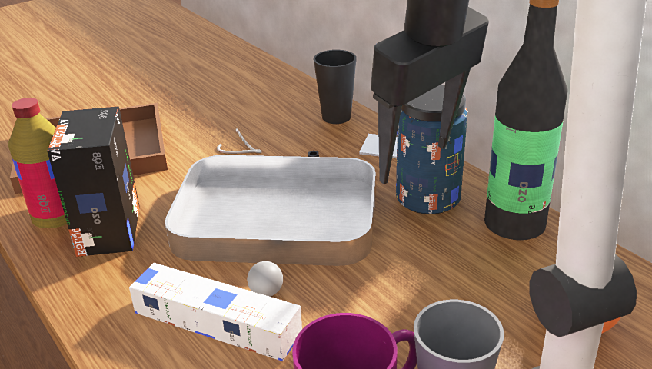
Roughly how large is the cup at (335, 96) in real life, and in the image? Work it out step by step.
Physical span ≈ 11.4 cm
Endpoints: (335, 50), (335, 123)
Span in pixels = 123 − 50 = 73 px
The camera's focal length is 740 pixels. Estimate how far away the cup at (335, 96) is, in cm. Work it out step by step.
Depth = focal length × physical span / span in pixels = 740 × 11.4 / 73 = 115.6 cm
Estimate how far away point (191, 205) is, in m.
0.978
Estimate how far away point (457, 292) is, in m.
0.821
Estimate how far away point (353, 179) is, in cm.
101.9
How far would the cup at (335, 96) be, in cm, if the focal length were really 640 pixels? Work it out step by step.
Depth = focal length × physical span / span in pixels = 640 × 11.4 / 73 = 99.9 cm
